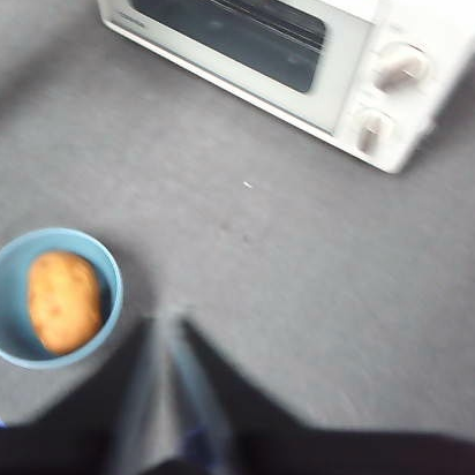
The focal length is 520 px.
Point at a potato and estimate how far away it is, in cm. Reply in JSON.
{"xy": [62, 296], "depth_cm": 43.0}
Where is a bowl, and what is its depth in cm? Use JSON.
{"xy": [1, 310], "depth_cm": 45.4}
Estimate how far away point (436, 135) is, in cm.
54.2
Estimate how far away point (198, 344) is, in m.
0.119
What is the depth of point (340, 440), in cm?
5.8
